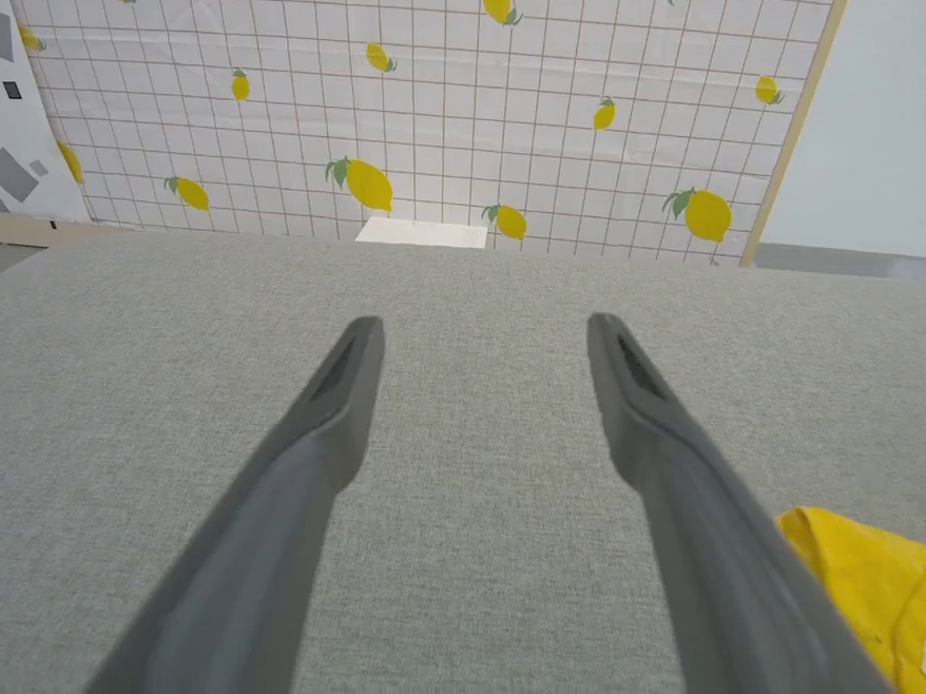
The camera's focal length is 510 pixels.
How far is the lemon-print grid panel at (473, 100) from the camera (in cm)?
84.6
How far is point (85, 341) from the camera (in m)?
0.29
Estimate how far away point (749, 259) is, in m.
0.91
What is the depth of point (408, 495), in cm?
21.2
